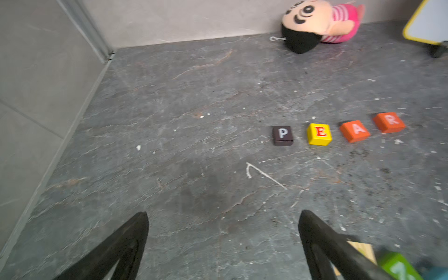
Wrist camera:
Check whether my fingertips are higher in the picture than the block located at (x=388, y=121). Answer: no
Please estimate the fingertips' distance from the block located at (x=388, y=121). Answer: 334 mm
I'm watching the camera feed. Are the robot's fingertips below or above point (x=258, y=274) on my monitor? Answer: above
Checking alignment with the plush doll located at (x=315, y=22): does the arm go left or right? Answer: right
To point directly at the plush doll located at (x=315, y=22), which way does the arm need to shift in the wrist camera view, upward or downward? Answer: up
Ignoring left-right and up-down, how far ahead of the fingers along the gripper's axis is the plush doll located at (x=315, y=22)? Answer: 330 mm
